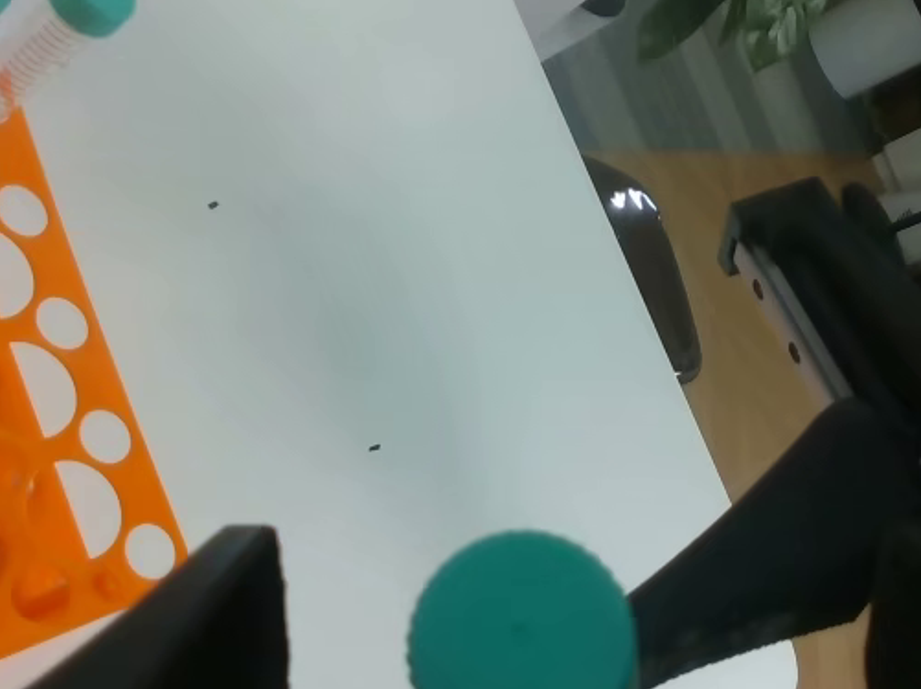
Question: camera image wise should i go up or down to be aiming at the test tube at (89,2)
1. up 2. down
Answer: 1

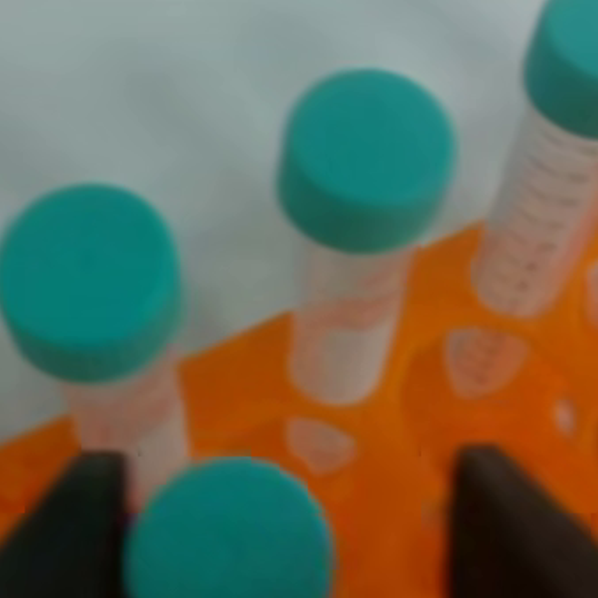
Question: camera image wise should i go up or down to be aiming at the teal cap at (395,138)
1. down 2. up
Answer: 2

